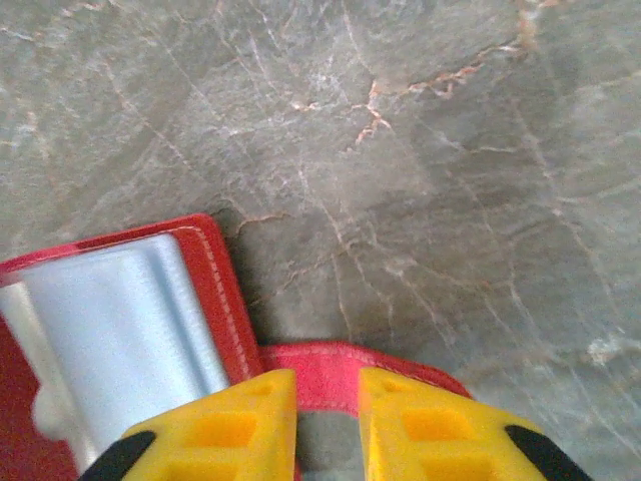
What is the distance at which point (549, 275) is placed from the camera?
3.19 inches

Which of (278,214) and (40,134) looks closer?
(278,214)

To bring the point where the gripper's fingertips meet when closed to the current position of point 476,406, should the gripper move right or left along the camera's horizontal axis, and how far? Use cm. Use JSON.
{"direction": "right", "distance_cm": 2.7}

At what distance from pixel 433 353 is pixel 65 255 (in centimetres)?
10.7

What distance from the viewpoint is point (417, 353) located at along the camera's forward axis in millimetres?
97

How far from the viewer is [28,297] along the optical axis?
0.394ft

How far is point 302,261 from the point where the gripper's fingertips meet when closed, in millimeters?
31

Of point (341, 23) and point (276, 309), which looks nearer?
point (341, 23)

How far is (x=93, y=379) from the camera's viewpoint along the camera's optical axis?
12.4cm

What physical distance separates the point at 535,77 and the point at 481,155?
17mm

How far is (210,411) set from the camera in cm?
7.1

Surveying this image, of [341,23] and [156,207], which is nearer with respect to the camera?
[341,23]

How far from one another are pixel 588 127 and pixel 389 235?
0.143ft

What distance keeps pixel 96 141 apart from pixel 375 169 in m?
0.08

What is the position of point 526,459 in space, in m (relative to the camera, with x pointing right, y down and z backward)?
(0.029, 0.032, -0.056)

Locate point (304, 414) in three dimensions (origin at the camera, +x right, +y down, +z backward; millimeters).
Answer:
(-6, 53, -116)

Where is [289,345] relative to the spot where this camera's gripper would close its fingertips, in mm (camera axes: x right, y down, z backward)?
(-10, -5, -16)

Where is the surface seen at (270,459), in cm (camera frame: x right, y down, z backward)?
(-0.8, 3.5, -6.1)

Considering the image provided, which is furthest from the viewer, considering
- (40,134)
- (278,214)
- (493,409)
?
(40,134)

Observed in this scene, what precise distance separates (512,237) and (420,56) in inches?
1.63

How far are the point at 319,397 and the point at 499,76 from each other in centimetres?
9.0

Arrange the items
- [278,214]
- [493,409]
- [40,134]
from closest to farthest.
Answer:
1. [493,409]
2. [278,214]
3. [40,134]

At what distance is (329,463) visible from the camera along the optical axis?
0.12m

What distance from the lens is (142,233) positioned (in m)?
0.11

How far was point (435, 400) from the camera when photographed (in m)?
0.07

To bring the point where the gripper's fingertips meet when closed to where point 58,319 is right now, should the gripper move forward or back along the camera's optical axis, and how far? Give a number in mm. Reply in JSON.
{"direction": "forward", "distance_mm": 26}

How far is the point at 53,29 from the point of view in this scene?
0.11m
